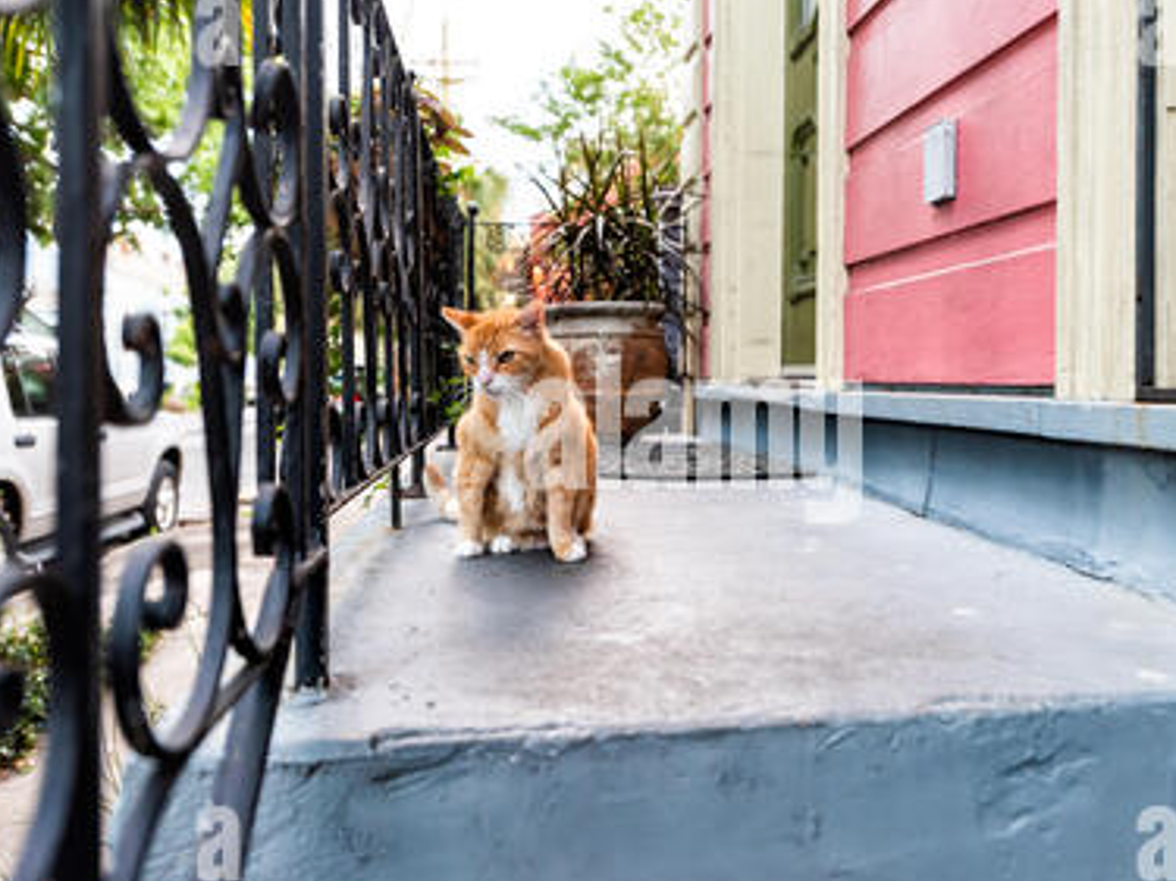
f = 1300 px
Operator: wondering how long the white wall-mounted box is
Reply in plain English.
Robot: 0.4 ft, roughly.
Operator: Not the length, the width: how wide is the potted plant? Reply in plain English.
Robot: My estimate is 1.5 ft.
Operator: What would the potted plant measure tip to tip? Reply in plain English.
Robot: It comes to about 3.0 ft.
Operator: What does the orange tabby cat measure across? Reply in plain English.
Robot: I'd estimate 0.8 ft.
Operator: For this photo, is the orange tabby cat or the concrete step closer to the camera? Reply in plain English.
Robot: I'd say the concrete step.
